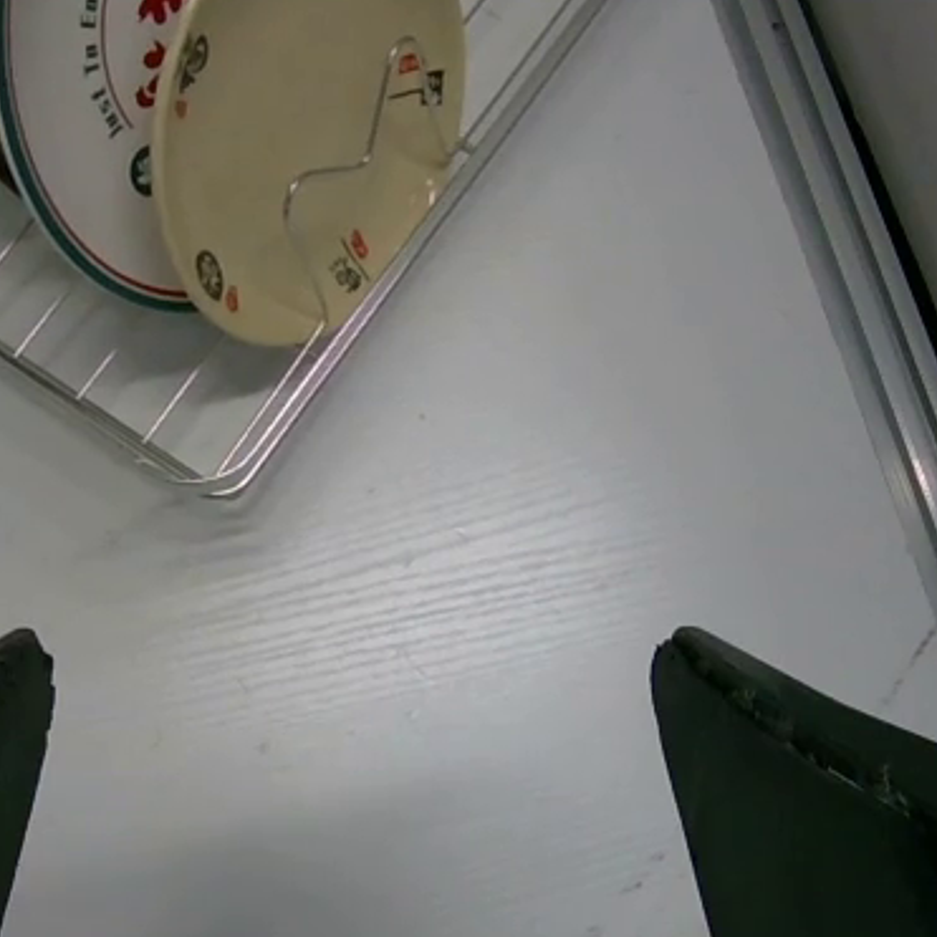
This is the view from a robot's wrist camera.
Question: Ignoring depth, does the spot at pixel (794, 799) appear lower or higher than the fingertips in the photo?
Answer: lower

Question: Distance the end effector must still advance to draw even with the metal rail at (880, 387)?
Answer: roughly 21.3 centimetres

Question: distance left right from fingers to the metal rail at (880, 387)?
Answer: 21.3 centimetres right

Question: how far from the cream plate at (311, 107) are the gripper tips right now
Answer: roughly 23.9 centimetres

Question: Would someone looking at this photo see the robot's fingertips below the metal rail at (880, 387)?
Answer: yes

